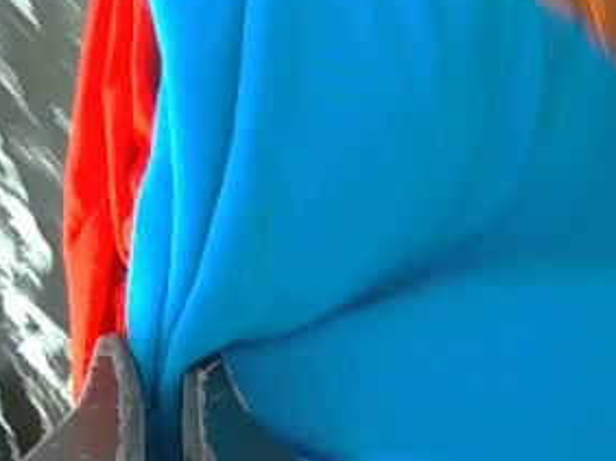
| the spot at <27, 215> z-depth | 62.7 cm |
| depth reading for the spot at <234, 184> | 13.9 cm |
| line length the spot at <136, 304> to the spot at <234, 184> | 2.5 cm |
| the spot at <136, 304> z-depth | 13.0 cm |
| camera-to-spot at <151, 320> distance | 12.9 cm |
